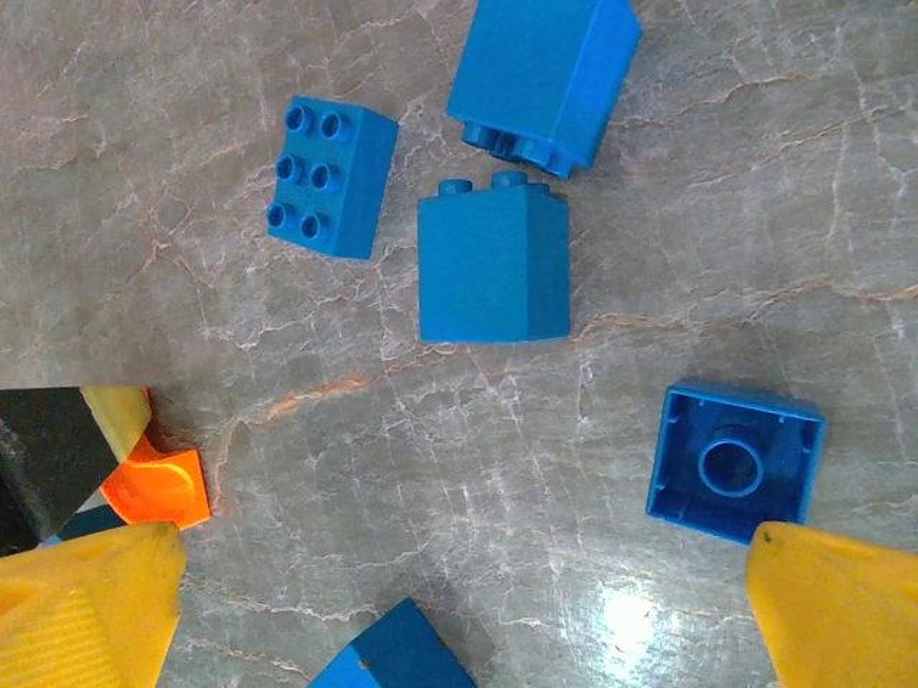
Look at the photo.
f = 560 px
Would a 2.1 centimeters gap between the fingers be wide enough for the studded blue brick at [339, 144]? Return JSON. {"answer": false}
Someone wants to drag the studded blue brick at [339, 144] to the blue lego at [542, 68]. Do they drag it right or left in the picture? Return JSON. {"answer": "right"}
